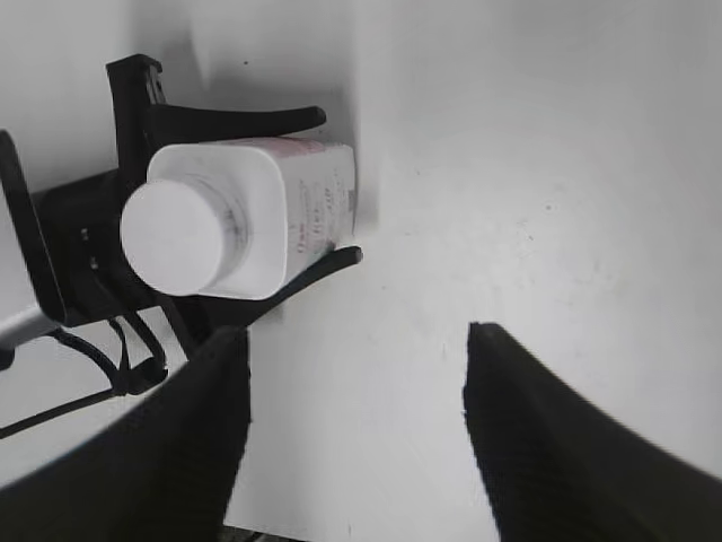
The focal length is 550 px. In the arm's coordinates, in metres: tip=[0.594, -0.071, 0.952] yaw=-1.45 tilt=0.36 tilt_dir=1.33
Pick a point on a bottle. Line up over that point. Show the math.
Bottle: pixel (229, 219)
Going straight down, the gripper lands at: (467, 203)
Error right in the picture ≈ -0.057 m
Error up in the picture ≈ 0.018 m (measured in the arm's xy plane; from this camera angle, the point appears below the landing spot)
Picture right, in the arm's axes = (cos(yaw), sin(yaw)) = (cos(-1.45), sin(-1.45)) = (0.121, -0.993)
Picture up, in the arm's axes = (-sin(yaw), cos(yaw)) = (0.993, 0.121)
Move = error right * picture right + error up * picture up = -0.057 * (0.121, -0.993) + 0.018 * (0.993, 0.121) = (0.011, 0.059) m
Target = tip + move = (0.594, -0.071) + (0.011, 0.059) = (0.605, -0.012) m
Length of the move = sqrt(0.011^2 + 0.059^2) = 0.060 m
Already lined up (within 0.02 m)? 0.060 >= 0.02, so no
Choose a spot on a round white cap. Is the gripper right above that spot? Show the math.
Round white cap: pixel (182, 237)
Going straight down, the gripper lands at: (467, 203)
Error right in the picture ≈ -0.073 m
Error up in the picture ≈ 0.012 m (measured in the arm's xy plane; from this camera angle, the point appears below the landing spot)
Picture right, in the arm's axes = (cos(yaw), sin(yaw)) = (cos(-1.45), sin(-1.45)) = (0.121, -0.993)
Picture up, in the arm's axes = (-sin(yaw), cos(yaw)) = (0.993, 0.121)
Move = error right * picture right + error up * picture up = -0.073 * (0.121, -0.993) + 0.012 * (0.993, 0.121) = (0.003, 0.074) m
Target = tip + move = (0.594, -0.071) + (0.003, 0.074) = (0.597, 0.003) m
Length of the move = sqrt(0.003^2 + 0.074^2) = 0.074 m
Lined up (within 0.02 m)? 0.074 >= 0.02, so no
